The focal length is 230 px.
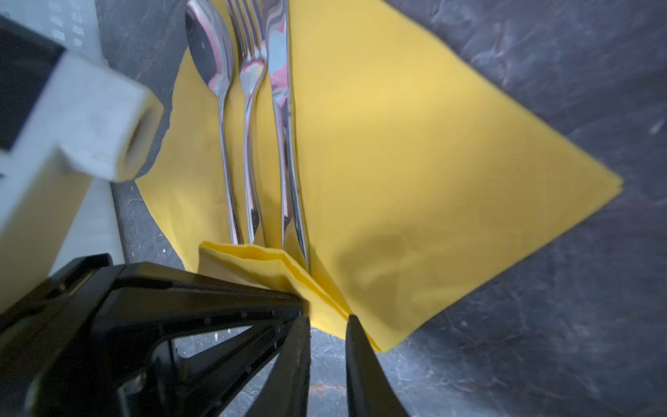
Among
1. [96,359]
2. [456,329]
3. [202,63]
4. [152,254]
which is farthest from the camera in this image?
[152,254]

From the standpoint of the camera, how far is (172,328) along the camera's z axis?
0.08m

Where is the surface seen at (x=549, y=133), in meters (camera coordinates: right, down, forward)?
(0.069, -0.019, 0.072)

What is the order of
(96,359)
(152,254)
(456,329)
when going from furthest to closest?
(152,254) > (456,329) > (96,359)

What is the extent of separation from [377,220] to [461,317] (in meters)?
0.05

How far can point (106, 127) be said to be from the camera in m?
0.07

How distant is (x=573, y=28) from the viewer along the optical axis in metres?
0.07

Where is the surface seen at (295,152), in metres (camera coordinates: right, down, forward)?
(-0.017, -0.023, 0.121)

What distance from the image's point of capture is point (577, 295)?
0.239 ft

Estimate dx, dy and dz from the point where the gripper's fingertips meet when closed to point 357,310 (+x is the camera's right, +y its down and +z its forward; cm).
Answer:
(1.5, -0.1, 1.7)

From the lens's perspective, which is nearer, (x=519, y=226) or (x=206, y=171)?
(x=519, y=226)

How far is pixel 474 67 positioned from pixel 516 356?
0.315ft

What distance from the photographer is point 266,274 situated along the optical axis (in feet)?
0.40

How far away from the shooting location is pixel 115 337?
71 mm

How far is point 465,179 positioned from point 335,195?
0.05 meters

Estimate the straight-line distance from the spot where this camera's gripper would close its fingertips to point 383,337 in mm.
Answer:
30

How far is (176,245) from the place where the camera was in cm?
19.3

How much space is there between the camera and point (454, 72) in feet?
0.27

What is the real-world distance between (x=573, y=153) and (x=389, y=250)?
0.216ft

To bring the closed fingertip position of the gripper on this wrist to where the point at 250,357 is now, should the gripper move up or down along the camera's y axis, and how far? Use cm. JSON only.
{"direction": "down", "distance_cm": 1.7}

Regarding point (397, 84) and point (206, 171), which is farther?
point (206, 171)

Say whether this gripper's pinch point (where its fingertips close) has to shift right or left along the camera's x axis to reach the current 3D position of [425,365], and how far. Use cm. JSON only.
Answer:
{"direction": "right", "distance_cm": 4.3}

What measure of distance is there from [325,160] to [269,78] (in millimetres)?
55

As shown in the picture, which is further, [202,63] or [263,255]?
[202,63]

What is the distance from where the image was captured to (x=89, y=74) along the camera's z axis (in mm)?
67

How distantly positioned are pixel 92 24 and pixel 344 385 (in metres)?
0.35

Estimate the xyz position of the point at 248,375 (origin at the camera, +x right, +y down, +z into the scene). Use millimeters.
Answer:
(-36, 75, 106)
